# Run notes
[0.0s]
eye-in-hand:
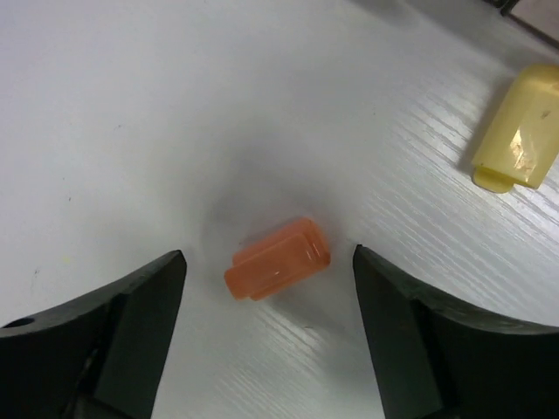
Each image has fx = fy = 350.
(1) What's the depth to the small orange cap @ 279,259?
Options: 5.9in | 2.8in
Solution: 5.9in
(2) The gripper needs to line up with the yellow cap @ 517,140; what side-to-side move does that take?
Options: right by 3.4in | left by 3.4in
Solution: right by 3.4in
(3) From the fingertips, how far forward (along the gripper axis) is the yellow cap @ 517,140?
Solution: 0.5in.
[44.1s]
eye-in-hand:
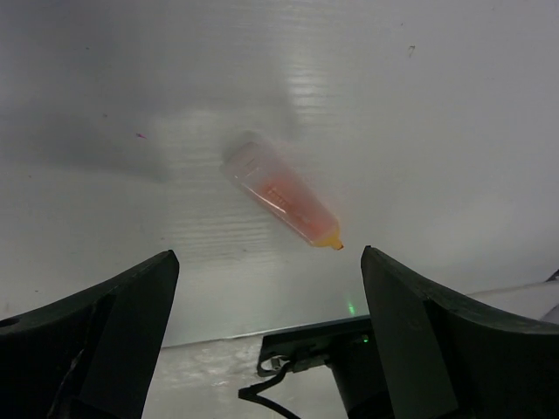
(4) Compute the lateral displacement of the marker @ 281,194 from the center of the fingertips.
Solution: Right by 0.2in.
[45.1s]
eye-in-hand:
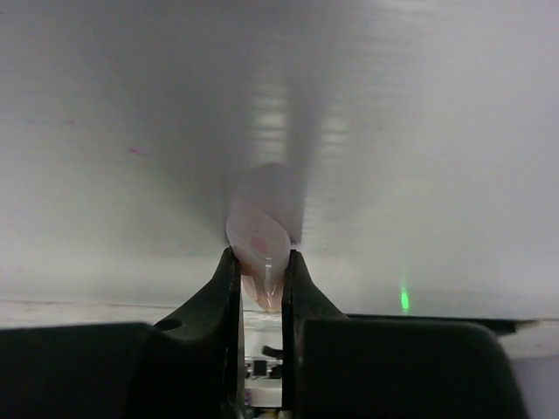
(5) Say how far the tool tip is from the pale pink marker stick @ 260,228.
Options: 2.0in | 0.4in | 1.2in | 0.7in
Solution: 1.2in
